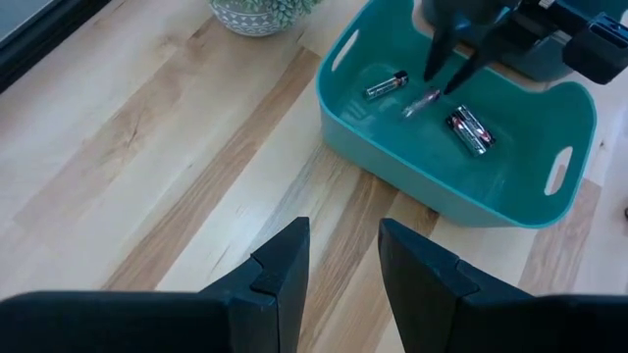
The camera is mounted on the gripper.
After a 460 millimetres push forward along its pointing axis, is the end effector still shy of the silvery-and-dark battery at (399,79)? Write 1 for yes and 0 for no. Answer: 0
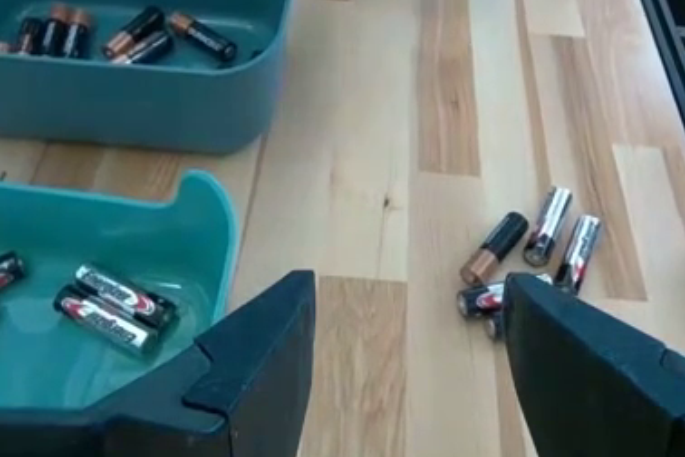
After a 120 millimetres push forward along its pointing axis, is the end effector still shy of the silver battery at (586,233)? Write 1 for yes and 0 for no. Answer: 1
